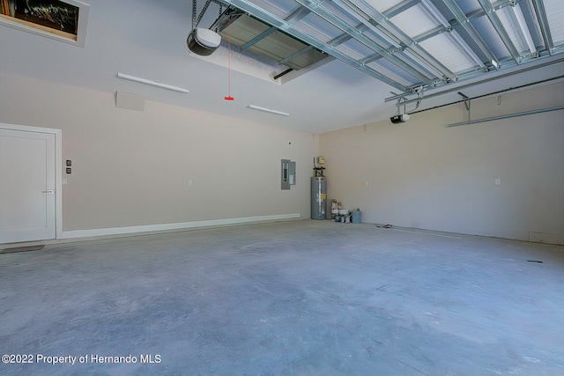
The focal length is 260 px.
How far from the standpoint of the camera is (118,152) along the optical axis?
236 inches

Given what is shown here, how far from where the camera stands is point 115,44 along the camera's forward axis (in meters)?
3.80

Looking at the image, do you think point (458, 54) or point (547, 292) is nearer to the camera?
point (547, 292)

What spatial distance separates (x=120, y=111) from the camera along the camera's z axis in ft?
19.6

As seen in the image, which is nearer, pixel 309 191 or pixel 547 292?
pixel 547 292

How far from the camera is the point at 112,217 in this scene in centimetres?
592

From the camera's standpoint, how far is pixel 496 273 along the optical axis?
3.40 meters

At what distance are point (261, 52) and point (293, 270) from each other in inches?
135

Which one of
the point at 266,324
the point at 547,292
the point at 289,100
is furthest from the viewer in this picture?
the point at 289,100

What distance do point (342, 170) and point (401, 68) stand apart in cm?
542

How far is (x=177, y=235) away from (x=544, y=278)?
6.33 m

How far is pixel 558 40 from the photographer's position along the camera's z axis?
3205 millimetres

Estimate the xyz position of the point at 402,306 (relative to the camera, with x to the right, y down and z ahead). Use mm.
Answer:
(1128, 1115, 2424)

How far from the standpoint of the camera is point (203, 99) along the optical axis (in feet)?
20.2

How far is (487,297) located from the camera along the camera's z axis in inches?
105

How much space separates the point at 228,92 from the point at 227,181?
2800 mm

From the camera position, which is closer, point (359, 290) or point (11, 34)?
point (359, 290)

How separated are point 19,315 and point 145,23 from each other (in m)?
3.43

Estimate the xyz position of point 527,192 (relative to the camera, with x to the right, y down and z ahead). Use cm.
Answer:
(518, 9, 546)

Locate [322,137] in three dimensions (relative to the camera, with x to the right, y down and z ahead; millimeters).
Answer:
(1579, -1935, 9961)

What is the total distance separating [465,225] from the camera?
6328 millimetres

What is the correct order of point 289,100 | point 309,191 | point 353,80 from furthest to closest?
point 309,191
point 289,100
point 353,80

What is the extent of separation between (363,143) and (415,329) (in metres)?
7.22
